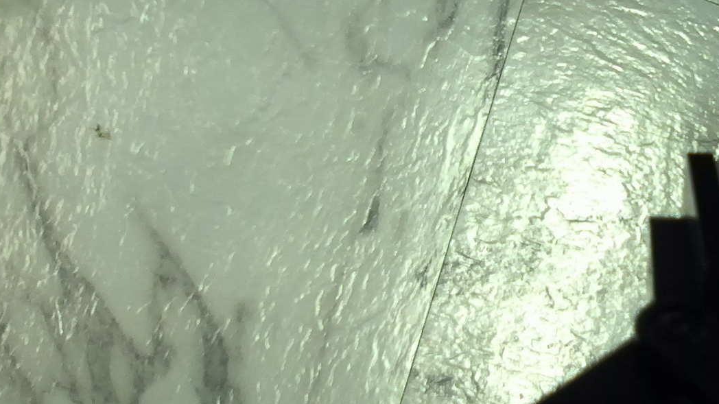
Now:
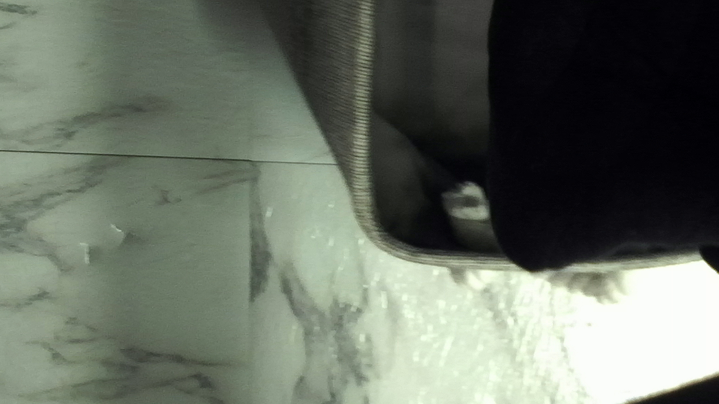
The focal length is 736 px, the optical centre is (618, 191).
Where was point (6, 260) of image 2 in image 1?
out of view
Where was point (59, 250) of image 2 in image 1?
out of view
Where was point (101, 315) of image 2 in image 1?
out of view
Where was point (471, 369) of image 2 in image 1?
out of view
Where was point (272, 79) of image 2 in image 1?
out of view
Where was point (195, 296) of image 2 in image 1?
out of view
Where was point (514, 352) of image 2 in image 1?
out of view
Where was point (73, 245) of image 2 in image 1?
out of view
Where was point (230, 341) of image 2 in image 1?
out of view
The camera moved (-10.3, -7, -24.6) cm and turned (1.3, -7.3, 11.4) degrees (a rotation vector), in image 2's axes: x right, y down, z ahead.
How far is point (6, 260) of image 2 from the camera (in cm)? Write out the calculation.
In image 1: out of view, so can't triangulate
Depth by eye ≈ 36.7 cm
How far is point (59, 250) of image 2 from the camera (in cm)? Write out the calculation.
In image 1: out of view, so can't triangulate
Depth by eye ≈ 37.3 cm
